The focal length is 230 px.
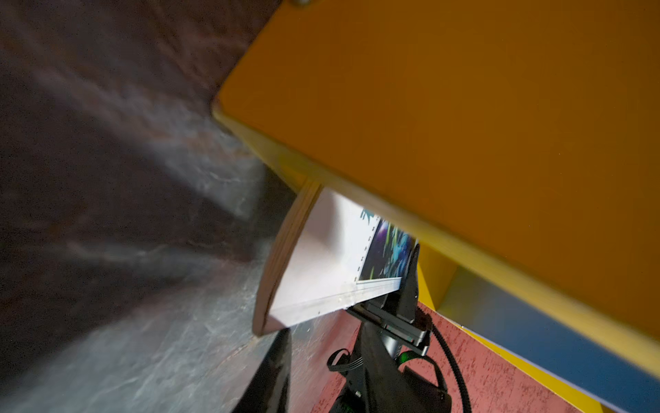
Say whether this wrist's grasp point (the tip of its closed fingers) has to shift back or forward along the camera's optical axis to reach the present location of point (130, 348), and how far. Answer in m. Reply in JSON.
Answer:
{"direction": "back", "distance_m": 0.028}

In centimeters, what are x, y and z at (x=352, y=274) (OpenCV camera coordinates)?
(1.3, 3.3, 11.9)

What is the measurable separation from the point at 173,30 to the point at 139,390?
0.098 meters

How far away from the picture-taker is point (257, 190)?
3.18 inches

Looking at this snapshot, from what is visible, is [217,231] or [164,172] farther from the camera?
[217,231]

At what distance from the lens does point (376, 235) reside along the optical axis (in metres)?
0.132

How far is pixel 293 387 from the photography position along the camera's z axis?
0.300 meters

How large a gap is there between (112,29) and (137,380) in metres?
0.090

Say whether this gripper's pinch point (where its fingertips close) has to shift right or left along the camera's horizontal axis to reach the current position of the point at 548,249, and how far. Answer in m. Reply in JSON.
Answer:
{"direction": "right", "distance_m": 0.028}

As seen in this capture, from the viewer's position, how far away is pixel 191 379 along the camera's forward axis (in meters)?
0.098

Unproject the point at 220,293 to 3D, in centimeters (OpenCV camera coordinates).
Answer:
(-4.1, 3.1, 8.9)

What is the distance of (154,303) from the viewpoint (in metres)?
0.066

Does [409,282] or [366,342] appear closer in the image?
[366,342]

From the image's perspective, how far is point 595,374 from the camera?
0.095m

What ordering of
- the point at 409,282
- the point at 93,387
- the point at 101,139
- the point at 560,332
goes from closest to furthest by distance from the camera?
1. the point at 101,139
2. the point at 93,387
3. the point at 560,332
4. the point at 409,282

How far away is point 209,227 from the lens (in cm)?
7.0

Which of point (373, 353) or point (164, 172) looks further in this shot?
point (373, 353)

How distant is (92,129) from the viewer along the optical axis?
0.040 m

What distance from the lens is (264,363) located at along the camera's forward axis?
0.241ft

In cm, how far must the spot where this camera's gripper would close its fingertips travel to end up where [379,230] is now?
6.3

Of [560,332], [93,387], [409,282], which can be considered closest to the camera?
[93,387]

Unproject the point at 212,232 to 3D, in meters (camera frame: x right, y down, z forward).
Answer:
(-0.036, 0.008, 0.072)

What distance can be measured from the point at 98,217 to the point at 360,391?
0.346 m

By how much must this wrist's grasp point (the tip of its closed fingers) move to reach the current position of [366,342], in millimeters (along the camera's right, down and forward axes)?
(15, -5, -11)

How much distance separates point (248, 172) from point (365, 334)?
0.068 metres

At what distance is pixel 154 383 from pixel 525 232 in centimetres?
11.3

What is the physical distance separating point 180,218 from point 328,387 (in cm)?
91.3
